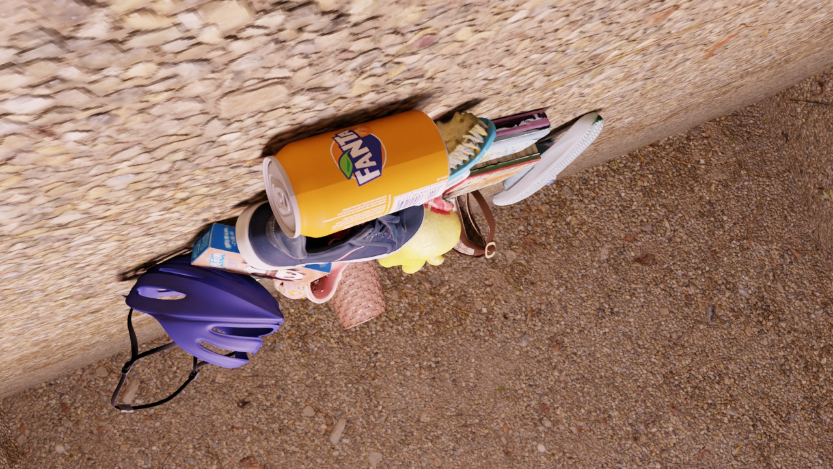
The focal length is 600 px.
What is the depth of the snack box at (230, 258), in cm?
73.7
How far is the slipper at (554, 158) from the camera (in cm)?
106.3
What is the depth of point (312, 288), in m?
1.02
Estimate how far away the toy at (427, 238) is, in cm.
92.9
